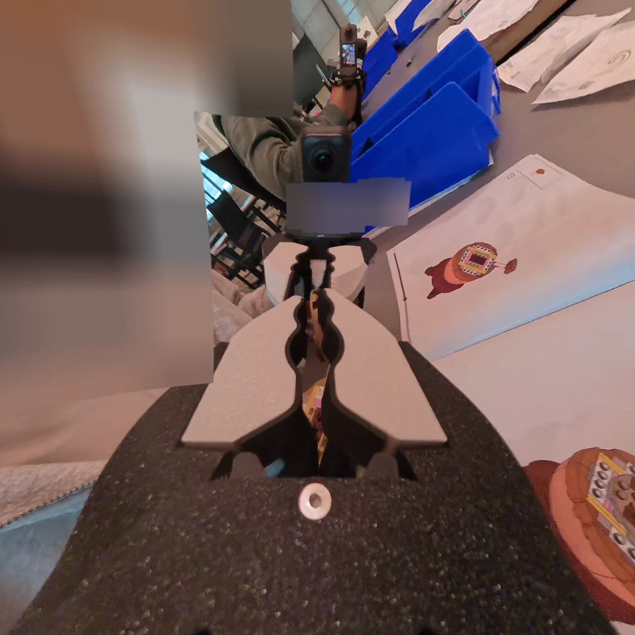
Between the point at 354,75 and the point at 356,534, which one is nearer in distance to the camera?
the point at 356,534

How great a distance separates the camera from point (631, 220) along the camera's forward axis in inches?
6.52

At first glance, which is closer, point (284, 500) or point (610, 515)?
point (284, 500)

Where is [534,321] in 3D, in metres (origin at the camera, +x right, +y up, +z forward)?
(0.151, -0.003, 0.185)

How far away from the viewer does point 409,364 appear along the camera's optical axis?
3.33 inches

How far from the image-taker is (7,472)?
144 millimetres

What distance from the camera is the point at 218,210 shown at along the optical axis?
2.428m

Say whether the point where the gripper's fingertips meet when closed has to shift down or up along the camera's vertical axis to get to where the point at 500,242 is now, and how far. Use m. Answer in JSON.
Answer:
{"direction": "up", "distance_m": 0.059}

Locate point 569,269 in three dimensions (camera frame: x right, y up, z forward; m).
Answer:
(0.167, 0.032, 0.177)

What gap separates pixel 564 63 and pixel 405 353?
48.8cm

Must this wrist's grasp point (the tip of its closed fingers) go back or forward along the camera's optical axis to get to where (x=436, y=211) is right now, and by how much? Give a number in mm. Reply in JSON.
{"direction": "forward", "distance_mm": 202}

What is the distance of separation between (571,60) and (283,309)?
0.498m

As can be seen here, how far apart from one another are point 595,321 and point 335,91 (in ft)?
3.082

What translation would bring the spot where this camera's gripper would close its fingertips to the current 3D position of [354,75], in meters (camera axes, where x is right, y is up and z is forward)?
(0.108, 0.684, 0.622)

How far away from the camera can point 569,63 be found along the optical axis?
1.065 feet

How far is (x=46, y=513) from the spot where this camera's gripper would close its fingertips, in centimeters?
18.6

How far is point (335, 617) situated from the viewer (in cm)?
3.7

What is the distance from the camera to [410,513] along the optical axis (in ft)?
0.157

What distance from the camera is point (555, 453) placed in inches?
5.54

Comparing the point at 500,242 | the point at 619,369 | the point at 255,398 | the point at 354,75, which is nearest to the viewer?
the point at 255,398

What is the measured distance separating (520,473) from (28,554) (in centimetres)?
24.7

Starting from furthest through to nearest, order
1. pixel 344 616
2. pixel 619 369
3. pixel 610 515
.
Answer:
pixel 619 369 > pixel 610 515 > pixel 344 616

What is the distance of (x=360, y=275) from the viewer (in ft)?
0.587

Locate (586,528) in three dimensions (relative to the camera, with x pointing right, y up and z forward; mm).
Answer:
(121, -95, 120)

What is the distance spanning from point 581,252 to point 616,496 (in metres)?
0.143

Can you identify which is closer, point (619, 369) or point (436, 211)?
point (619, 369)

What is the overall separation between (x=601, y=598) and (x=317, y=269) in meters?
0.234
